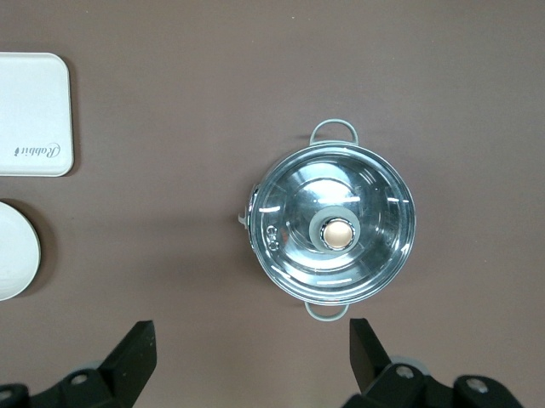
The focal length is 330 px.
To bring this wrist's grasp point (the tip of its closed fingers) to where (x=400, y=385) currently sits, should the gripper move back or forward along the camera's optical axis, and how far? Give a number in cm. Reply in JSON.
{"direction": "back", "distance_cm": 6.7}

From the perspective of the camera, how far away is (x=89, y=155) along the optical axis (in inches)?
24.02

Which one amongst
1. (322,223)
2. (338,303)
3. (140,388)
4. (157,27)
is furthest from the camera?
(157,27)

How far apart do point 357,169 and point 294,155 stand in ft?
0.355

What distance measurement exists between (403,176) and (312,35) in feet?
0.977

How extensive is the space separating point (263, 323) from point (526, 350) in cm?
50.8

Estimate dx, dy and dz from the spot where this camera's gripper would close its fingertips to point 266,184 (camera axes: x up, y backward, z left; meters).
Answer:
(0.090, -0.316, 0.001)

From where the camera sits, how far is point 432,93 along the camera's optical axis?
57.8 cm

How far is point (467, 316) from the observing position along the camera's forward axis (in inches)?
24.53

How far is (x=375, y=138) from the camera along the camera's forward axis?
0.591 metres

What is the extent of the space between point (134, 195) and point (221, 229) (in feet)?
0.580

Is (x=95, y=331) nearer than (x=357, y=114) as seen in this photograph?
No

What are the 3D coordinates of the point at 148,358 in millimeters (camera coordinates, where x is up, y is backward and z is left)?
(-66, -141, 54)

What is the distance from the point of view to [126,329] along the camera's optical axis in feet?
2.123

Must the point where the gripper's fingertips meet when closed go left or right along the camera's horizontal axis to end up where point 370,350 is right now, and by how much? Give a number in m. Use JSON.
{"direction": "right", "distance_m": 0.045}

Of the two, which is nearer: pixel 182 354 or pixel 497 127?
pixel 497 127

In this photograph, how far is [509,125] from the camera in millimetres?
580

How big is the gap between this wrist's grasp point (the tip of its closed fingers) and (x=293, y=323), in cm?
50.3

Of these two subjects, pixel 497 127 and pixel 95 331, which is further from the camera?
pixel 95 331

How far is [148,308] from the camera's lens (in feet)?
2.103

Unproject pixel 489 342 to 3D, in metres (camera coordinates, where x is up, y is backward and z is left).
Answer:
(-0.265, -0.628, -0.413)

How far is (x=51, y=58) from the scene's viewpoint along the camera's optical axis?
0.586 metres

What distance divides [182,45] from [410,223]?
48.8 centimetres

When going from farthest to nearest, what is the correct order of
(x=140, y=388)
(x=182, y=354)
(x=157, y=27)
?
(x=182, y=354), (x=157, y=27), (x=140, y=388)

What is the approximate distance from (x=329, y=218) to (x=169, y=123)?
0.353 meters

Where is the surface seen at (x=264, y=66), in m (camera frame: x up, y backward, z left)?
(0.246, -0.582, 0.018)

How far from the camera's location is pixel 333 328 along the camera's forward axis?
63.5 cm
